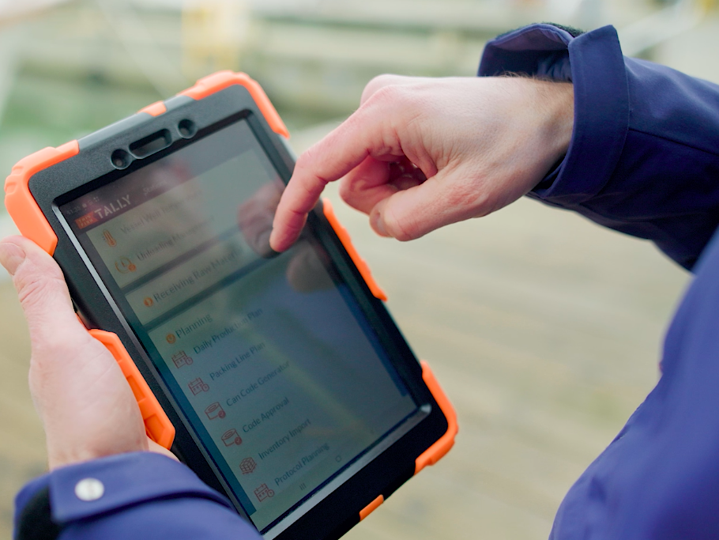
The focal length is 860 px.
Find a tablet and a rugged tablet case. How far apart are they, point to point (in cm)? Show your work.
Tablet: at (235, 315), depth ≈ 42.1 cm
Rugged tablet case: at (136, 365), depth ≈ 38.4 cm
Offset across the image ≈ 4.7 cm
Depth offset = 42.1 − 38.4 = 3.7 cm
Distance = √(offset across the image² + depth offset²) = √(4.7² + 3.7²) = 6.0 cm
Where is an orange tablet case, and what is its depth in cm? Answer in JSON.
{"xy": [116, 345], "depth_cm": 37.6}
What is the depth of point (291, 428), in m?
0.415
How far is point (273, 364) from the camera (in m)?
0.420
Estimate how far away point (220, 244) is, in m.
0.432
